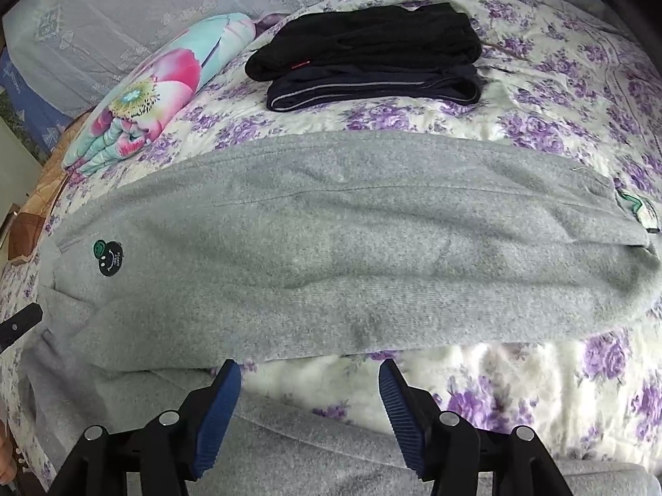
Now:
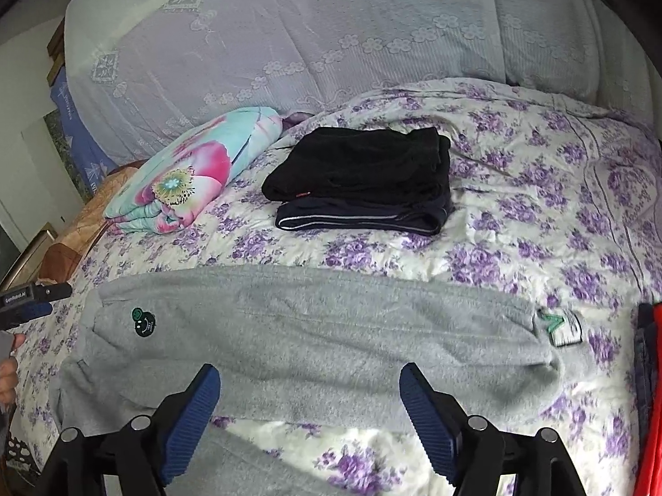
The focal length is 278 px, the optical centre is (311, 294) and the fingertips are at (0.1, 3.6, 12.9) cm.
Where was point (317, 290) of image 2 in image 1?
[352, 149]
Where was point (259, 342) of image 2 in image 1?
[274, 233]
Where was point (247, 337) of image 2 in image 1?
[255, 229]
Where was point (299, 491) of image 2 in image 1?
[396, 472]
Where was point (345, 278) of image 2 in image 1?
[387, 137]
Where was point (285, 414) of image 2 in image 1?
[341, 342]
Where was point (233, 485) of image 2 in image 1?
[275, 479]
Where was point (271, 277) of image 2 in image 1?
[276, 151]
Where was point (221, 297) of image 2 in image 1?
[207, 194]
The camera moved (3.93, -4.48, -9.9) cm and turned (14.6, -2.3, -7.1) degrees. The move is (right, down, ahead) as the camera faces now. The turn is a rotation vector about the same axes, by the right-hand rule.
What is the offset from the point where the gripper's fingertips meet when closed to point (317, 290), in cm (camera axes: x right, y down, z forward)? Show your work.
In image 1: (352, 149)
Lens distortion: too large to triangulate
Depth ≈ 29.2 cm
Right of the camera = (x − centre x) × depth ÷ focal length = (317 − 311) × 29.2 ÷ 278 = 0.6 cm
Down from the camera = (y − centre y) × depth ÷ focal length = (290 − 294) × 29.2 ÷ 278 = -0.4 cm
From the fingertips = (right, down, depth) − fingertips = (0.6, -0.4, 29.2) − (0.1, 3.6, 12.9) = (0.5, -4.0, 16.3) cm
If I closed now, would that point be between the fingertips? no
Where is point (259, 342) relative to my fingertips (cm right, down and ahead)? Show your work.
In image 1: (274, 233)
Lens distortion: small
Without the rotation = (274, 233) rotated by (-14.6, 2.3, 7.1) degrees = (289, 301)
Disparity in y = 301 − 342 = -41 px
Pixels from centre = 301 − 294 = 7 px
Depth = (focal length × move down − pixels from centre × move ahead) ÷ disparity = (278 × (-4.48) − 7 × (-9.9)) ÷ (-41) = (-1245.44 − (-69.3)) ÷ (-41) = -1176.14 ÷ (-41) = 28.7 cm
Right of the camera ≈ -5.5 cm
Down from the camera ≈ 5.1 cm
From the fingertips = (right, down, depth) − fingertips = (-5.5, 5.1, 28.7) − (0.1, 3.6, 12.9) = (-5.6, 1.5, 15.8) cm
If I closed now, would that point be between the fingertips? no
